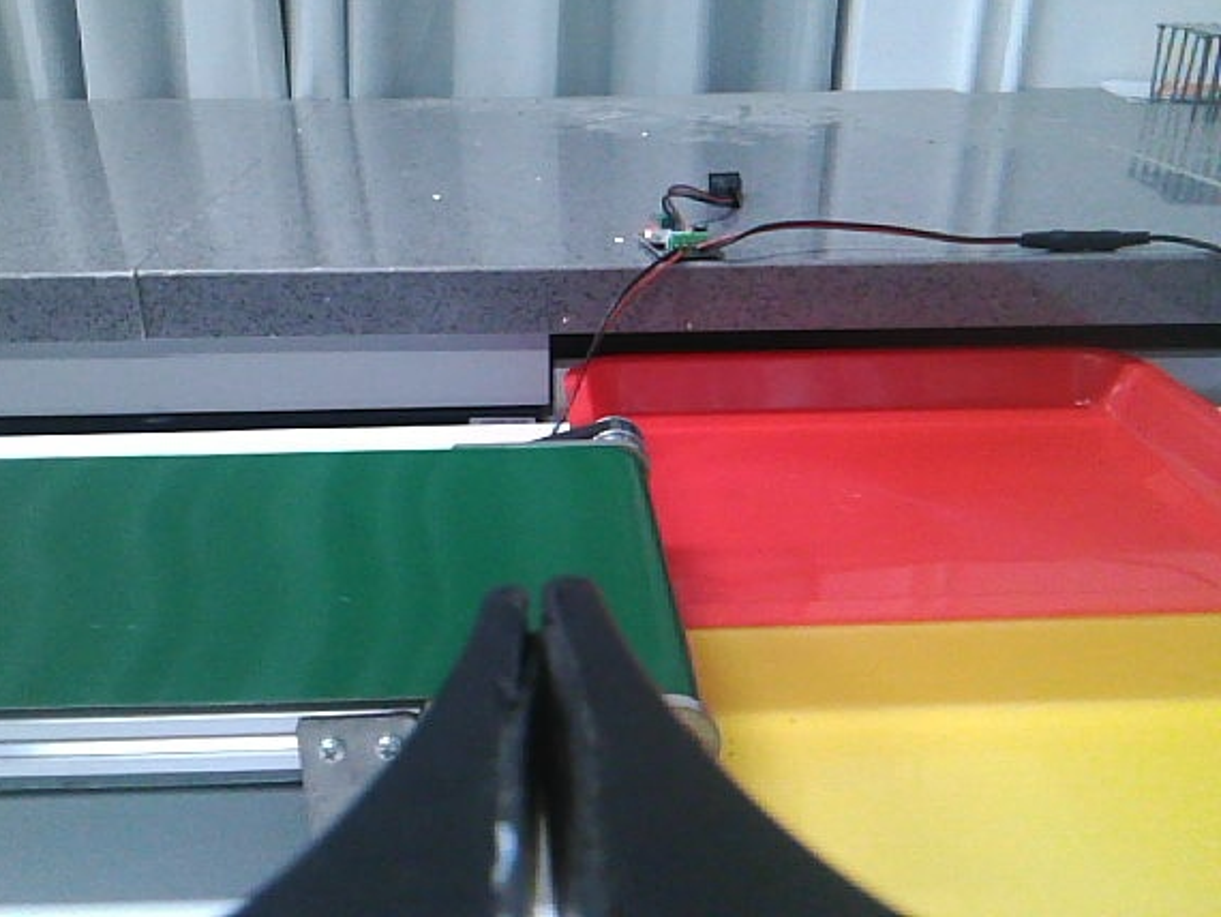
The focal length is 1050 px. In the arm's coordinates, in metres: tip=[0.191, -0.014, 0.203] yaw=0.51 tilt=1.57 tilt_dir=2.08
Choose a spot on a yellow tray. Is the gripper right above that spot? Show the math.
Yellow tray: at (1022, 768)
Where the gripper would land: below the picture
Gap right in the picture ≈ 0.154 m
Gap up in the picture ≈ 0.192 m
Picture right, in the arm's axes = (cos(yaw), sin(yaw)) = (cos(0.51), sin(0.51)) = (0.873, 0.488)
Picture up, in the arm's axes = (-sin(yaw), cos(yaw)) = (-0.488, 0.873)
Move = gap right · picture right + gap up · picture up = 0.154 · (0.873, 0.488) + 0.192 · (-0.488, 0.873) = (0.041, 0.243) m
New position = tip + move = (0.191, -0.014) + (0.041, 0.243) = (0.232, 0.229) m
Length of the move = √(0.041² + 0.243²) = 0.246 m
Lined up (within 0.02 m)? 0.246 ≥ 0.02, so no
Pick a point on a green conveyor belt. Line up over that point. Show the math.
Green conveyor belt: at (142, 583)
Where the gripper would land: below the picture
Gap right in the picture ≈ -0.135 m
Gap up in the picture ≈ 0.201 m
Picture right, in the arm's axes = (cos(yaw), sin(yaw)) = (cos(0.51), sin(0.51)) = (0.873, 0.488)
Picture up, in the arm's axes = (-sin(yaw), cos(yaw)) = (-0.488, 0.873)
Move = gap right · picture right + gap up · picture up = -0.135 · (0.873, 0.488) + 0.201 · (-0.488, 0.873) = (-0.216, 0.110) m
New position = tip + move = (0.191, -0.014) + (-0.216, 0.110) = (-0.025, 0.096) m
Length of the move = √((-0.216)² + 0.110²) = 0.242 m
Lined up before the move (within 0.02 m)? 0.242 ≥ 0.02, so no
